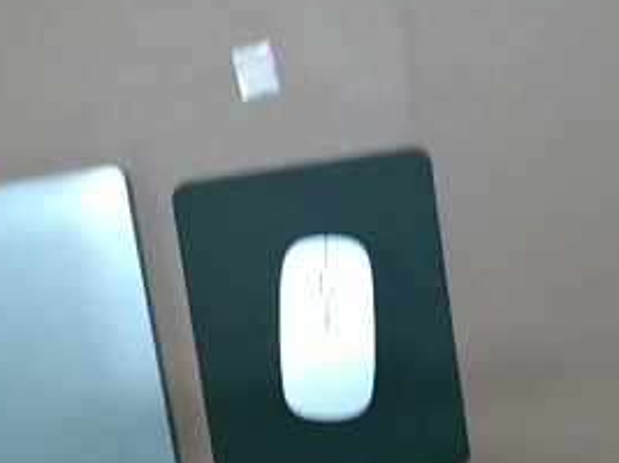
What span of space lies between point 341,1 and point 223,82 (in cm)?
8.8

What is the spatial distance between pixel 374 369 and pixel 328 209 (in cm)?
10.6

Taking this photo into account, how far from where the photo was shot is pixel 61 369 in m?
0.562

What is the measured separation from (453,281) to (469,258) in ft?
0.058

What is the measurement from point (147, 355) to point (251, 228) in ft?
0.341

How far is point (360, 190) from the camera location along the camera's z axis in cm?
56.5

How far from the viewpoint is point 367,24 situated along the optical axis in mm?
562

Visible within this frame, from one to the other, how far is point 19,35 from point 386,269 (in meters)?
0.273

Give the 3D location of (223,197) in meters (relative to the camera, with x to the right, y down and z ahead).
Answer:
(-0.054, -0.021, 0.567)

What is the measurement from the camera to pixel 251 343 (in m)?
0.571

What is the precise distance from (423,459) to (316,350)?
0.343 feet

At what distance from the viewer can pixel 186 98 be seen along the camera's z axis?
1.853ft

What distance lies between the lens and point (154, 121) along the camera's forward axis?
0.566m

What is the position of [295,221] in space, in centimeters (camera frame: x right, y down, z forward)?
(-0.9, -0.6, 56.7)

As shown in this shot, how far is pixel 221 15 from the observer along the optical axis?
56.2 cm

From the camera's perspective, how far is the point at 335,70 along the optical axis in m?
0.563

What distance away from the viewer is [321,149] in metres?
0.566

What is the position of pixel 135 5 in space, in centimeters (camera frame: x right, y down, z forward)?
(-10.8, -14.0, 56.2)
